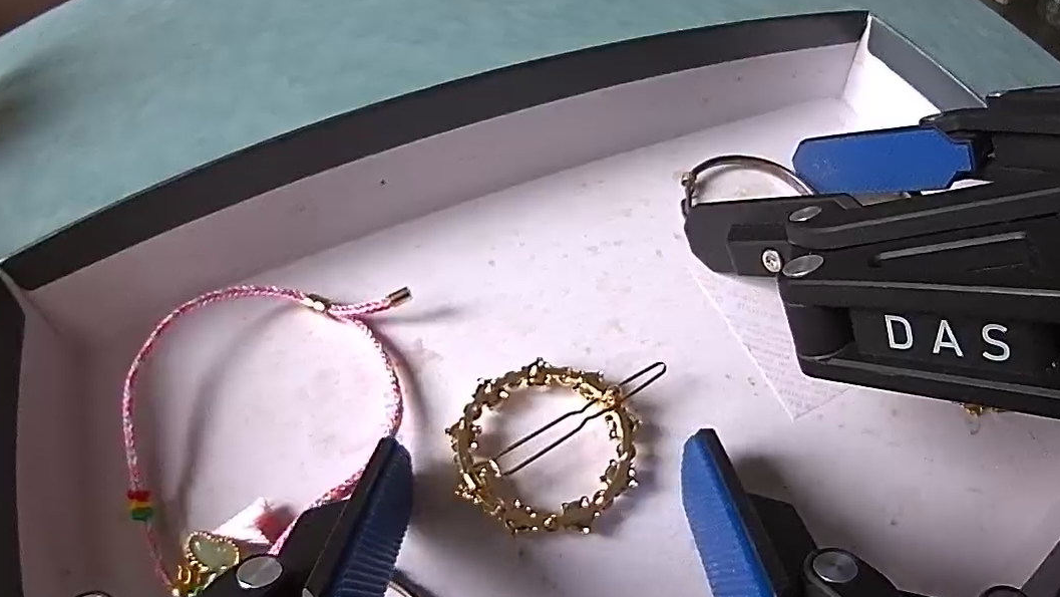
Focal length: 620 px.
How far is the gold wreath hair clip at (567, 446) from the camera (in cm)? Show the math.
Physical span: about 3.9 cm
Edges: (450, 444), (636, 448)
Span in pixels = sqrt((636 - 450)^2 + (448 - 444)^2) = 186 px
Depth = focal length * physical span / span in pixels = 620 * 3.9 / 186 = 13.0 cm
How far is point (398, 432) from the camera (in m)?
0.134
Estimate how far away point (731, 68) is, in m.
0.186
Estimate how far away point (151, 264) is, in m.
0.138
